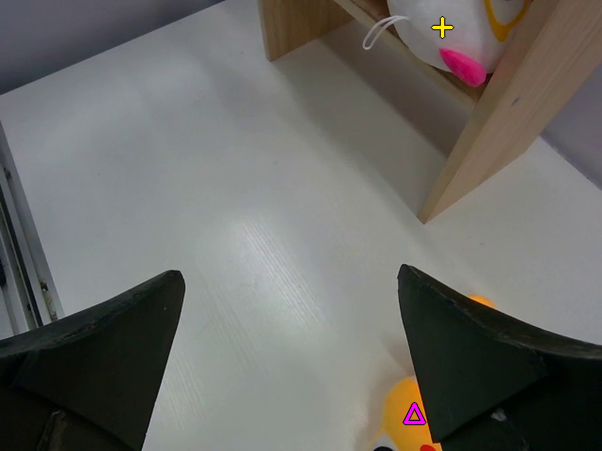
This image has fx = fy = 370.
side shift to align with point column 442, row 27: 0.109 metres right
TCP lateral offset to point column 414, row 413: 0.105 metres right
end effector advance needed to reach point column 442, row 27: 0.206 metres
